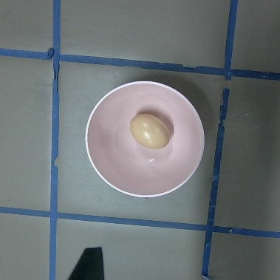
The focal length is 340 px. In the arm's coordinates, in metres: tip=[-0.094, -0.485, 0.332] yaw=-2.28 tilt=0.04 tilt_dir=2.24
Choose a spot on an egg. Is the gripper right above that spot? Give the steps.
Egg: pixel (150, 132)
Where the gripper would land: (191, 140)
Gap right in the image ≈ -0.054 m
Gap up in the image ≈ 0.011 m
Image right, in the arm's axes = (cos(yaw), sin(yaw)) = (cos(-2.28), sin(-2.28)) = (-0.651, -0.759)
Image up, in the arm's axes = (-sin(yaw), cos(yaw)) = (0.759, -0.651)
Move = gap right × image right + gap up × image up = -0.054 × (-0.651, -0.759) + 0.011 × (0.759, -0.651) = (0.044, 0.034) m
Goal = tip + move = (-0.094, -0.485) + (0.044, 0.034) = (-0.050, -0.451) m
Distance to move = √(0.044² + 0.034²) = 0.056 m
Lined up (within 0.02 m)? 0.056 ≥ 0.02, so no
